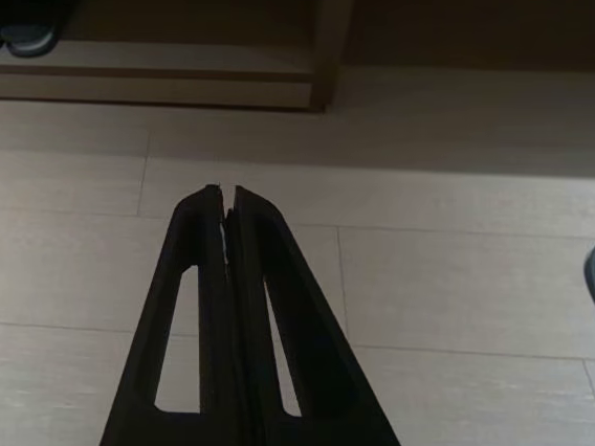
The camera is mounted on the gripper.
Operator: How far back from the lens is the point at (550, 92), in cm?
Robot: about 125.8 centimeters
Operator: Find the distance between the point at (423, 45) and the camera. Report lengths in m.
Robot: about 1.313 meters
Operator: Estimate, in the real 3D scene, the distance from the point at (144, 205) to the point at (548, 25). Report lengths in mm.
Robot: about 867 millimeters
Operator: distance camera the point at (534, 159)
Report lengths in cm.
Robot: about 114.2 centimeters
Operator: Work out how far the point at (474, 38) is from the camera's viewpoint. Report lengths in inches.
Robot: about 52.8 inches
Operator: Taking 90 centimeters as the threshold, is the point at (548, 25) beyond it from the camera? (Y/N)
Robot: Y
